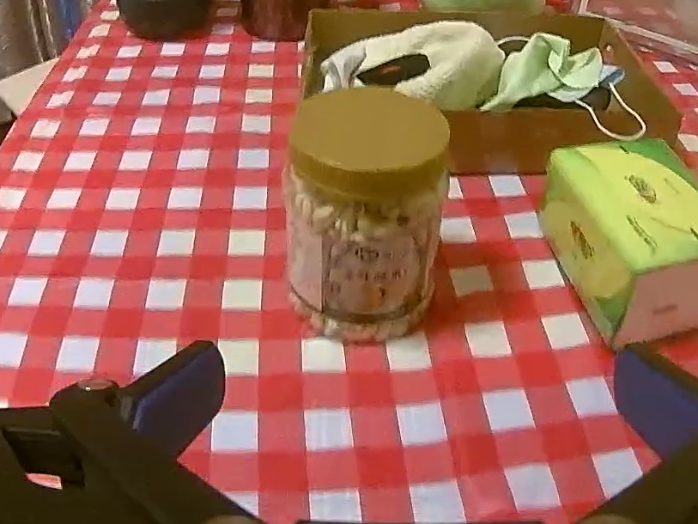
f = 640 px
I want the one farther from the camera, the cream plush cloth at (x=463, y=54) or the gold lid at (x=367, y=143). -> the cream plush cloth
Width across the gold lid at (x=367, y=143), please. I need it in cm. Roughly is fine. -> ~9cm
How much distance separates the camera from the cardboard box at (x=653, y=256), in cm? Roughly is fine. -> ~36cm
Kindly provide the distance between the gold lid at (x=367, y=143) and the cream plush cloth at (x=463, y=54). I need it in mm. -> ~226mm
